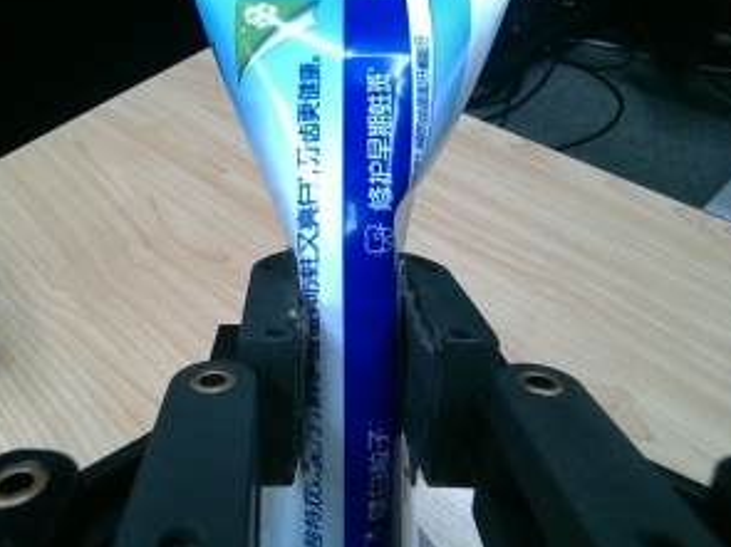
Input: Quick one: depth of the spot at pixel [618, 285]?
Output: 33.9 centimeters
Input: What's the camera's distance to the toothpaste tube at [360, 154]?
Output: 8.7 centimeters
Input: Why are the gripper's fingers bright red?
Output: They aren't red; they're black.
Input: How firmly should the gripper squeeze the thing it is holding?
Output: Gently, so the contents don't squirt out.
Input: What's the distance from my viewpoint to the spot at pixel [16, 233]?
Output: 37.7 centimeters
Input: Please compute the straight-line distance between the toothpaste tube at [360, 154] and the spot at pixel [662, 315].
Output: 29.4 centimeters
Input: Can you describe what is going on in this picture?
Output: A black gripper is pinching a soft, shiny tube in blue, white and green with Chinese writing on it. Behind it is a light wood-grain surface. Dark cables lie on a grey floor in the upper right.
